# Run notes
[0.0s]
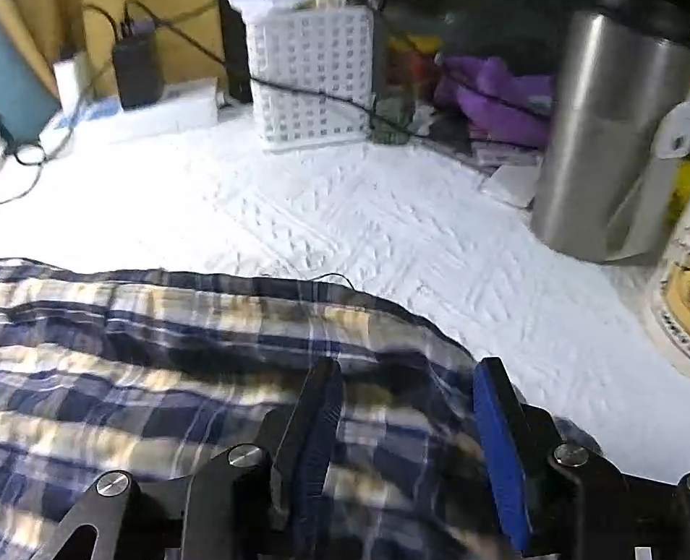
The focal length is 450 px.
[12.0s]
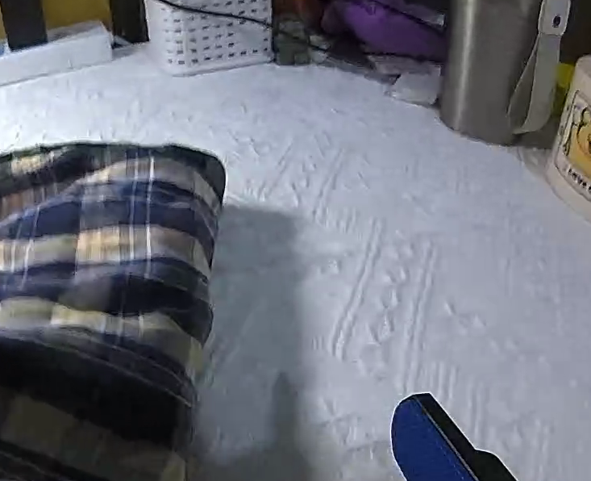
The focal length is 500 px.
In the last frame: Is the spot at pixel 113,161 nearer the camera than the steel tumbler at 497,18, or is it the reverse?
The spot at pixel 113,161.

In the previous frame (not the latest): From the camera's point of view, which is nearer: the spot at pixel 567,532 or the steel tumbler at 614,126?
The spot at pixel 567,532.

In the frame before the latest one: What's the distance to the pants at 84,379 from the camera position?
About 7.2 inches.

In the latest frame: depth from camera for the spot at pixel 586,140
About 10.4 inches.

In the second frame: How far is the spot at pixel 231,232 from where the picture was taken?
About 9.8 inches.

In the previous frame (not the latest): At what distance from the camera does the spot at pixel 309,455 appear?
About 3.4 inches.

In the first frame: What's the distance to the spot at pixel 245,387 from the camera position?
About 7.1 inches.

